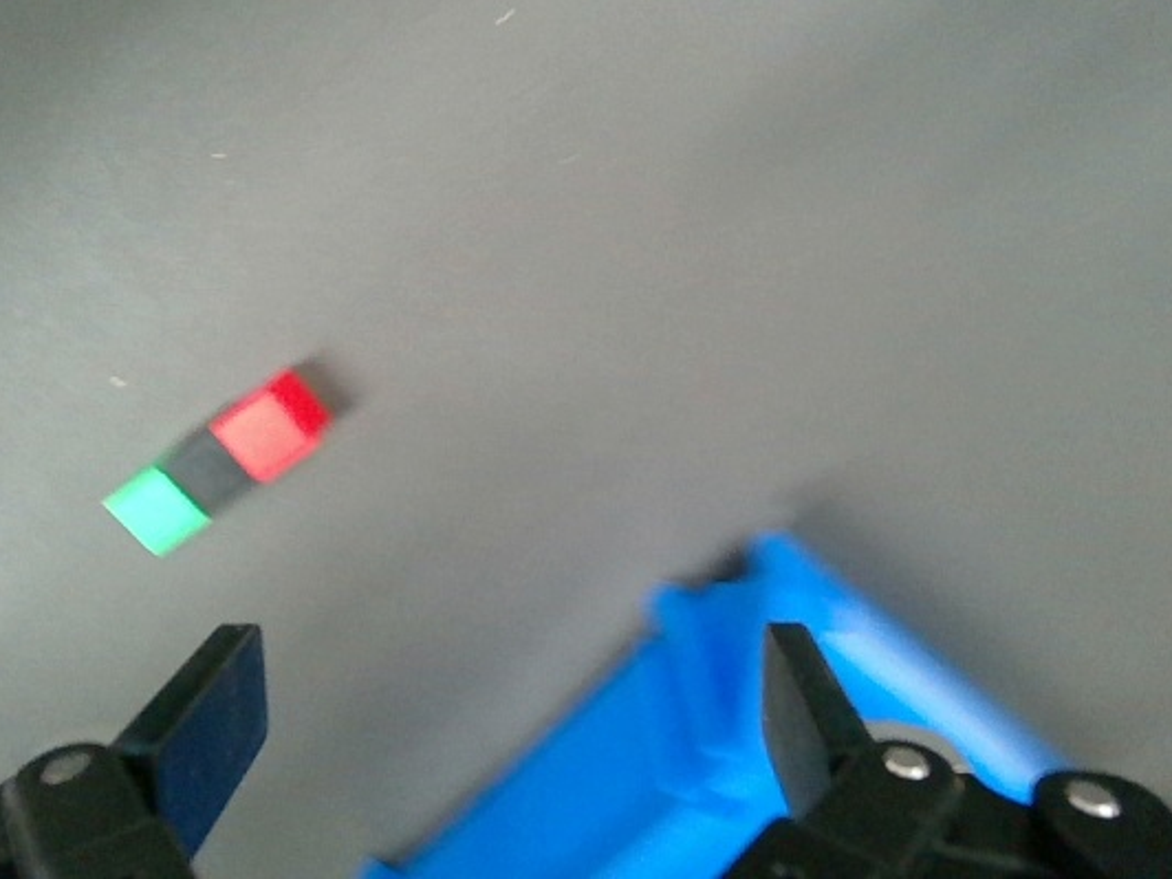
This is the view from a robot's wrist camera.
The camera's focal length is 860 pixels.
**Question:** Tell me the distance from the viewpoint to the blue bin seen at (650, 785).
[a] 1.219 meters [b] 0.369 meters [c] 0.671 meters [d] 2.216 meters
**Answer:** b

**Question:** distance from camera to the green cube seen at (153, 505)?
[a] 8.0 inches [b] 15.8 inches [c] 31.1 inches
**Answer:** b

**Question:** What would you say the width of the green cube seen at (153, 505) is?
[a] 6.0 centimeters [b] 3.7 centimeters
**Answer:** b

